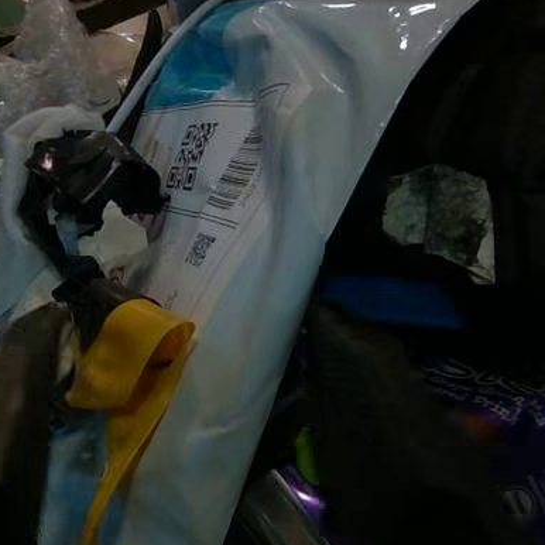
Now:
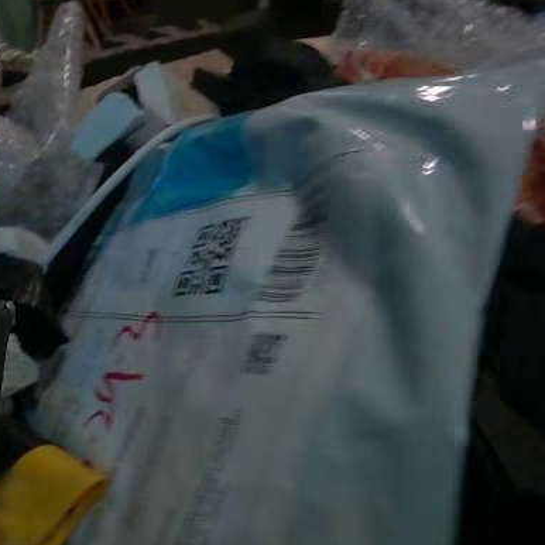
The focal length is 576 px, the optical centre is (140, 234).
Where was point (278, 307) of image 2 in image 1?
moved
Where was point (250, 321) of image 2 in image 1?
moved
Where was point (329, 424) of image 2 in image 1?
moved
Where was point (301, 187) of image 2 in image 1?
moved
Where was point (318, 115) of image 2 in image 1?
moved
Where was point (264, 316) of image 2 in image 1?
moved
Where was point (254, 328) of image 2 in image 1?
moved
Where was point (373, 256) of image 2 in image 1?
moved
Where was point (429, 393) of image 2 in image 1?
moved
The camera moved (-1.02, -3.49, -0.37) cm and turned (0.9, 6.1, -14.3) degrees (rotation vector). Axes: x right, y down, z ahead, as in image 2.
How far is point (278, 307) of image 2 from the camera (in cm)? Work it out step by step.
Same point in image 1: it moved, so can't triangulate
Depth ~ 9.6 cm
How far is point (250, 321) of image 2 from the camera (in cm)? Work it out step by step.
Same point in image 1: it moved, so can't triangulate
Depth ~ 10.0 cm
